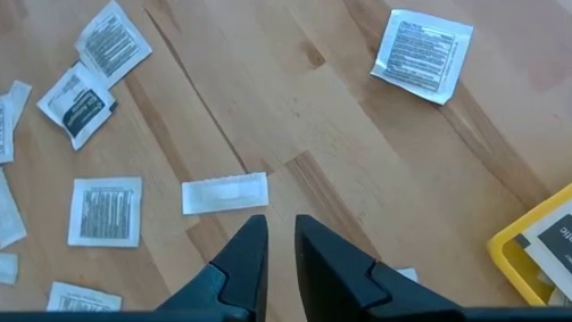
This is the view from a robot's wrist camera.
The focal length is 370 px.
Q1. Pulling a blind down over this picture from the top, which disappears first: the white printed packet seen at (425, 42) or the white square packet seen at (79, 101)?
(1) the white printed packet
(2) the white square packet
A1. 1

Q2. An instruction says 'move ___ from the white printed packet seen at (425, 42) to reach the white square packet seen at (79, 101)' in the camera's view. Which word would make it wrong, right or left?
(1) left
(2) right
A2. 2

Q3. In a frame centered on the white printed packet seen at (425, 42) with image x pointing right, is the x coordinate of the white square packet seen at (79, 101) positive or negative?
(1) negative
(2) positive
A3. 1

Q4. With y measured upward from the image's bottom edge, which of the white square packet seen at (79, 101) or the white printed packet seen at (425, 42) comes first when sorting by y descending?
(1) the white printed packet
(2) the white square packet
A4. 1

